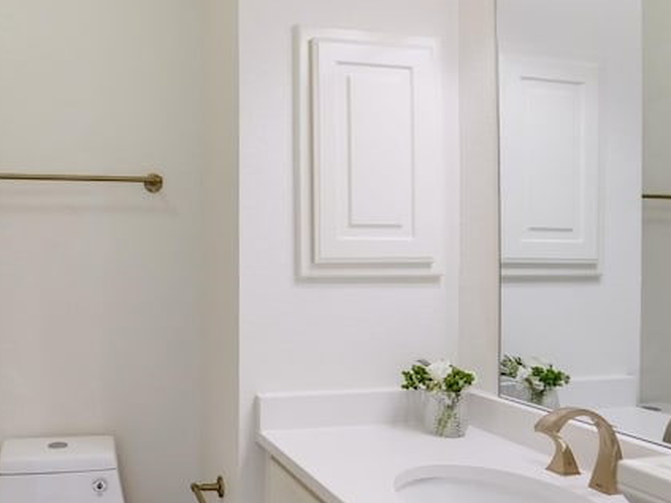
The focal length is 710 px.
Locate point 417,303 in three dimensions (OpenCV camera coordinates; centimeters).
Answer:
(22, 14, 196)

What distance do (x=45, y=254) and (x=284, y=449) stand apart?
1082 millimetres

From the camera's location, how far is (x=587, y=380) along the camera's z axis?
5.10ft

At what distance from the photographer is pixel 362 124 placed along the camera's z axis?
1.87 metres

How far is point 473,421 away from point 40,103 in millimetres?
1607

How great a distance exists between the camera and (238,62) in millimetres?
1791

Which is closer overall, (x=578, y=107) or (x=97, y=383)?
(x=578, y=107)

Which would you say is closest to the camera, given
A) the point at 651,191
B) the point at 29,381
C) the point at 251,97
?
the point at 651,191

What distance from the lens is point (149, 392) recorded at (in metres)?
2.32

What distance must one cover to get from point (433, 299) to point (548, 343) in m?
0.37

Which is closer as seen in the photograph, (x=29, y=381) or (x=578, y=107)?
(x=578, y=107)

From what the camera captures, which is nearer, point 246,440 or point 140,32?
point 246,440

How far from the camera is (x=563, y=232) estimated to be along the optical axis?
5.41ft

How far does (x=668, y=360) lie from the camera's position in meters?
1.36

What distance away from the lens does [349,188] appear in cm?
186

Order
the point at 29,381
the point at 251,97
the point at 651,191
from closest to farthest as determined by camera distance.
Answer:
the point at 651,191
the point at 251,97
the point at 29,381

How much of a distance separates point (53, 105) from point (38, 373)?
857 mm

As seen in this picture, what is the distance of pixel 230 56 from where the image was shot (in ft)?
6.18

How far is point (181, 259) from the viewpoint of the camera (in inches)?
92.1

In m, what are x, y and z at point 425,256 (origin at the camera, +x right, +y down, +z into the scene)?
(0.24, 0.01, 1.95)

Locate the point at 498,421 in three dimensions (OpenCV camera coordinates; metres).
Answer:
(0.39, 0.41, 1.79)

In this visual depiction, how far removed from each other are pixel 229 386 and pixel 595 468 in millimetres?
931

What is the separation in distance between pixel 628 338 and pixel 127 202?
1539 mm
